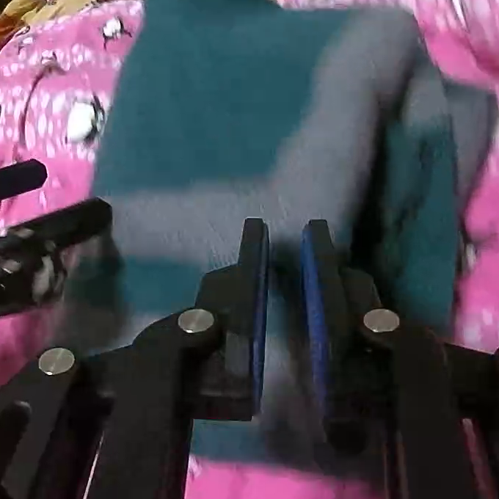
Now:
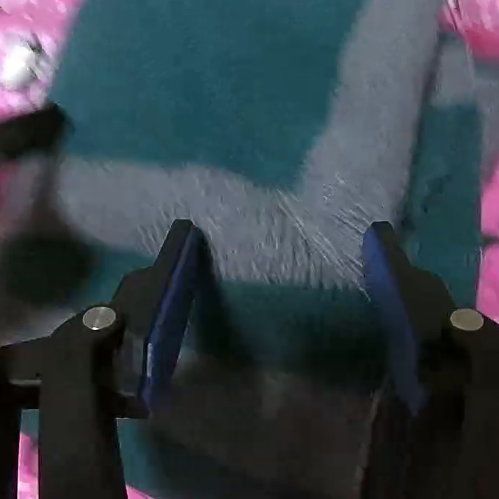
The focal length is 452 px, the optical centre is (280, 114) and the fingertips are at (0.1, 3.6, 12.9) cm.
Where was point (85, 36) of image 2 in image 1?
[123, 98]
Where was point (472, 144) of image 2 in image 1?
[446, 161]
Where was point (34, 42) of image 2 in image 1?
[93, 98]
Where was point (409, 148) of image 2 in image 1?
[368, 173]
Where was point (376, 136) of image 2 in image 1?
[341, 164]
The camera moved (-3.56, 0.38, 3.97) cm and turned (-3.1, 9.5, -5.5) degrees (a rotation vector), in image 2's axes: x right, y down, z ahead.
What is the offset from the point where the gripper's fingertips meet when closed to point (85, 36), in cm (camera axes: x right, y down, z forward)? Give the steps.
Same point in image 1: (123, 98)
Lens distortion: too large to triangulate
Estimated depth: about 18.4 cm
Right of the camera: about -8.6 cm
Down from the camera: about -3.4 cm
From the fingertips = (right, down, depth) - fingertips = (-8.6, -3.4, 18.4) - (0.1, 3.6, 12.9) = (-8.7, -7.0, 5.5) cm
Between the fingers? no
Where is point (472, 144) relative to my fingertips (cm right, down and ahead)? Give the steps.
Same point in image 1: (446, 161)
Lens distortion: large, but it mostly cancels out here
Without the rotation = (446, 161) rotated by (3.1, -9.5, 5.5) degrees = (361, 146)
Parallax in x = 361 - 472 = -111 px
Pixels from centre = 361 - 280 = 81 px
Depth = (focal length * move right - pixels from centre * move ahead) / parallax = (452 * (-3.56) - 81 * 3.97) / (-111) = (-1609.12 - 321.57) / (-111) = -1930.69 / (-111) = 17.4 cm
Right of the camera: about 7.9 cm
Down from the camera: about 1.2 cm
From the fingertips = (right, down, depth) - fingertips = (7.9, 1.2, 17.4) - (0.1, 3.6, 12.9) = (7.8, -2.4, 4.5) cm
Between the fingers? no
